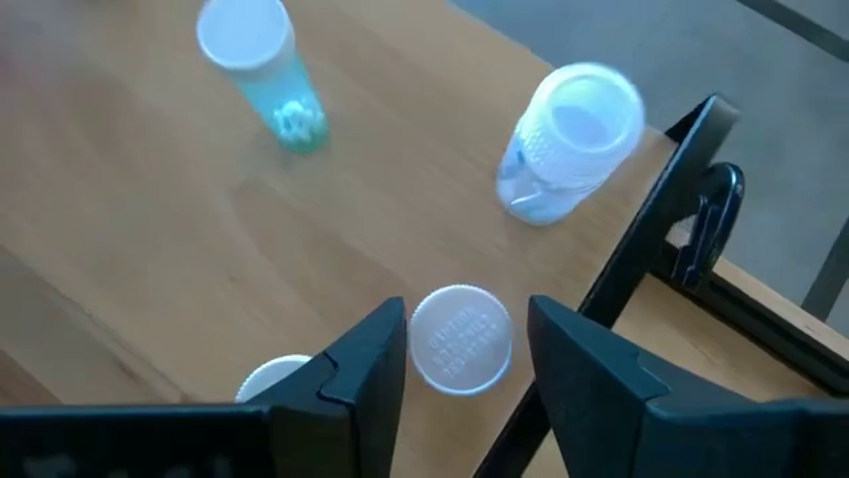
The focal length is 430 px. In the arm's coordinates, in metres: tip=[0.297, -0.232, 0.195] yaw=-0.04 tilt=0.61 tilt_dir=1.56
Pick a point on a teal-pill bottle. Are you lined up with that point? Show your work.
Teal-pill bottle: pixel (263, 67)
Spot straight below the gripper: (473, 314)
Offset right in the picture: about -0.060 m
Offset up in the picture: about 0.069 m
Picture right, in the arm's axes = (cos(yaw), sin(yaw)) = (cos(-0.04), sin(-0.04)) = (0.999, -0.040)
Picture up, in the arm's axes = (-sin(yaw), cos(yaw)) = (0.040, 0.999)
Move = offset right * picture right + offset up * picture up = -0.060 * (0.999, -0.040) + 0.069 * (0.040, 0.999) = (-0.057, 0.071) m
Target = tip + move = (0.297, -0.232) + (-0.057, 0.071) = (0.240, -0.161) m
Distance to move = sqrt((-0.057)^2 + 0.071^2) = 0.091 m
Lined up (within 0.02 m)? 0.091 >= 0.02, so no
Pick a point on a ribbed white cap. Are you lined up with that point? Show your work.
Ribbed white cap: pixel (571, 133)
Spot straight below the gripper: (473, 314)
Offset right in the picture: about 0.026 m
Offset up in the picture: about 0.048 m
Picture right, in the arm's axes = (cos(yaw), sin(yaw)) = (cos(-0.04), sin(-0.04)) = (0.999, -0.040)
Picture up, in the arm's axes = (-sin(yaw), cos(yaw)) = (0.040, 0.999)
Move = offset right * picture right + offset up * picture up = 0.026 * (0.999, -0.040) + 0.048 * (0.040, 0.999) = (0.028, 0.047) m
Target = tip + move = (0.297, -0.232) + (0.028, 0.047) = (0.325, -0.185) m
Distance to move = sqrt(0.028^2 + 0.047^2) = 0.055 m
Lined up (within 0.02 m)? 0.055 >= 0.02, so no
